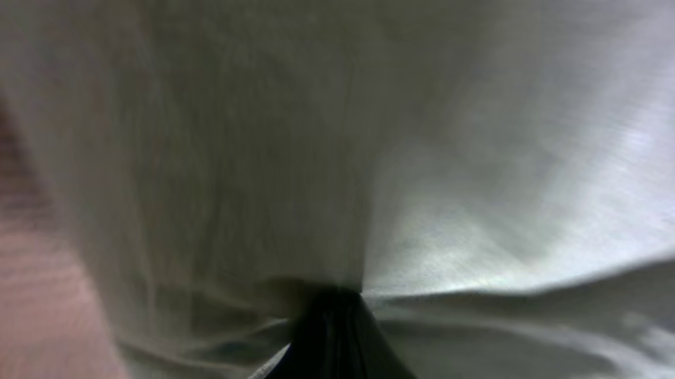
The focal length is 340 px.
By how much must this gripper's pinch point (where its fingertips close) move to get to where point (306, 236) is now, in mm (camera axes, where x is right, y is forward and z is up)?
(-9, 2, 21)

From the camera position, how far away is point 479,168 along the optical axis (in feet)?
0.333

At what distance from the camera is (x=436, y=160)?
0.316 feet

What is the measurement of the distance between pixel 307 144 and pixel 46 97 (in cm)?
5.3

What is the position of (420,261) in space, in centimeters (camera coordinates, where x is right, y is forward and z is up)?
(2.7, 11.4, -2.4)

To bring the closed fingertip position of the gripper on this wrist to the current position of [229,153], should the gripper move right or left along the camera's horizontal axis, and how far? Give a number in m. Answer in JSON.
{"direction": "left", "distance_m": 0.025}

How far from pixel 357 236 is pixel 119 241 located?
63 millimetres

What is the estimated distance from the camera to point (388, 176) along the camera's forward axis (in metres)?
0.095

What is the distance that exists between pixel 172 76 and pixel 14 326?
0.077 meters

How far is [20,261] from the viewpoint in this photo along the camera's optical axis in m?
0.080

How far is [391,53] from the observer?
3.09 inches

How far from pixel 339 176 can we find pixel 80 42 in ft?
0.198

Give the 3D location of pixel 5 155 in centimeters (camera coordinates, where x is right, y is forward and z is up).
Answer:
(-6.8, 6.9, 0.7)

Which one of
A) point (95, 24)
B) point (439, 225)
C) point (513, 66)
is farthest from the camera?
point (439, 225)

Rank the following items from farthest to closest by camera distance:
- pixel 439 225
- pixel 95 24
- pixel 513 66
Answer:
1. pixel 439 225
2. pixel 513 66
3. pixel 95 24

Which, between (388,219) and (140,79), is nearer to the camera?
(140,79)

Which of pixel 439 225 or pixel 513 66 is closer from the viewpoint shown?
pixel 513 66

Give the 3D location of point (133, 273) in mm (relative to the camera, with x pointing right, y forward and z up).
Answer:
(-55, 90, -22)

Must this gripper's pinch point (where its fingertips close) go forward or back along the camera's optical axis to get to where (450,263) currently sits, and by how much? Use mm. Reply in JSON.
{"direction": "forward", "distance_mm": 23}

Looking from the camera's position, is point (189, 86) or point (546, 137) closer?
point (189, 86)

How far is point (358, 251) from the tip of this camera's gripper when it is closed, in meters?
0.019

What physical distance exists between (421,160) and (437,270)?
4.4cm

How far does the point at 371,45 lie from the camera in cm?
7.7

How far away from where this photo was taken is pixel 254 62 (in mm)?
72

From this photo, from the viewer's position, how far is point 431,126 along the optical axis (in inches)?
3.56

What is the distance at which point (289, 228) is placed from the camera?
0.311 ft
